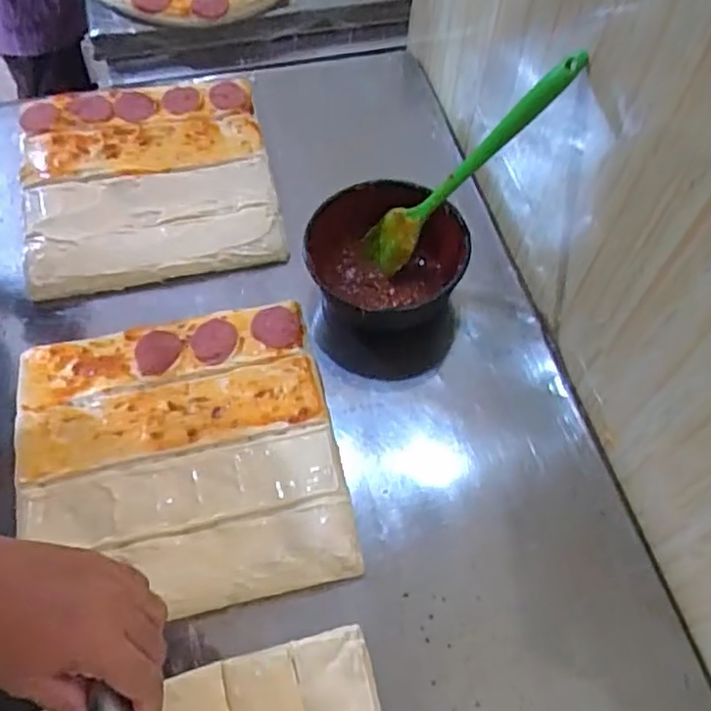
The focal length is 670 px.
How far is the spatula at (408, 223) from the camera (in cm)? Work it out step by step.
Endpoints: (372, 262), (583, 51)
True span ≈ 24.9 cm
Apparent span = √((583 - 372)² + (262 - 51)²) = 298 px
Distance = focal length · true span / apparent span = 670 · 24.9 / 298 = 56.0 cm
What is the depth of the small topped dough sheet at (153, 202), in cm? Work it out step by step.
Endpoints: (21, 206), (271, 170)
True span ≈ 25.8 cm
Apparent span = √((271 - 21)² + (206 - 170)²) = 253 px
Distance = focal length · true span / apparent span = 670 · 25.8 / 253 = 68.3 cm
